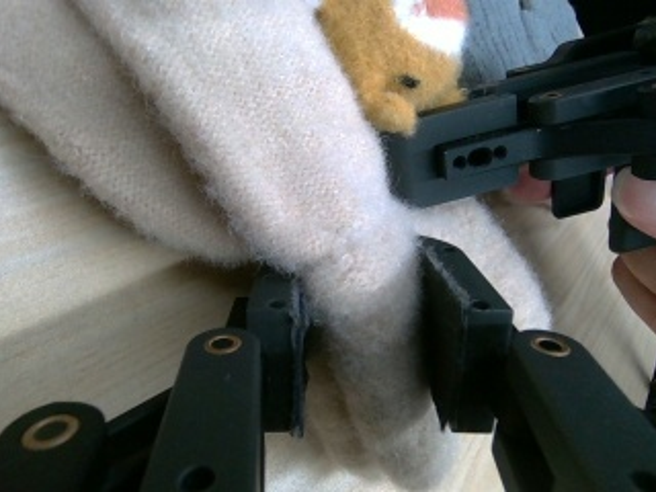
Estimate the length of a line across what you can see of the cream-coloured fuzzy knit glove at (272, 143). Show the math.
Physical span ≈ 5.3 cm
Edge pixels: (167, 243), (343, 77)
Apparent span = √((343 − 167)² + (243 − 77)²) = 242 px
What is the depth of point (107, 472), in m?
0.055
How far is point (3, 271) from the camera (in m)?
0.078
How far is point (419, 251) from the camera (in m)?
0.094
